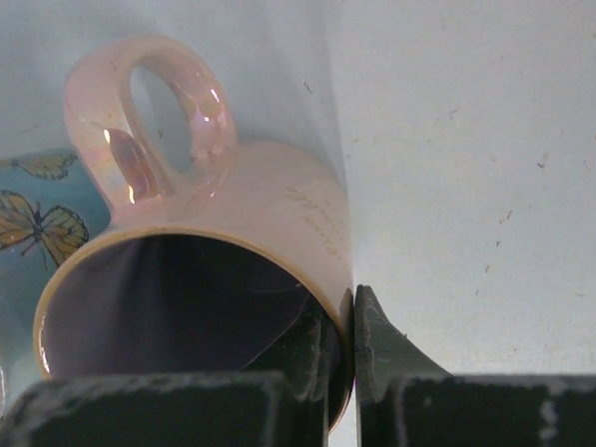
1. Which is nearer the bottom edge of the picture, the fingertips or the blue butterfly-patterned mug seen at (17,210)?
The fingertips are closer to the bottom edge than the blue butterfly-patterned mug seen at (17,210).
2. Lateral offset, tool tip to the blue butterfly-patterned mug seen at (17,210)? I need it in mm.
For the blue butterfly-patterned mug seen at (17,210): 110 mm left.
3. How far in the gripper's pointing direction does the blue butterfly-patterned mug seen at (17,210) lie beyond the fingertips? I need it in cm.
Around 1.7 cm forward.
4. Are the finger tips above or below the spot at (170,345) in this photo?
The finger tips appear above the spot at (170,345) in the photo.
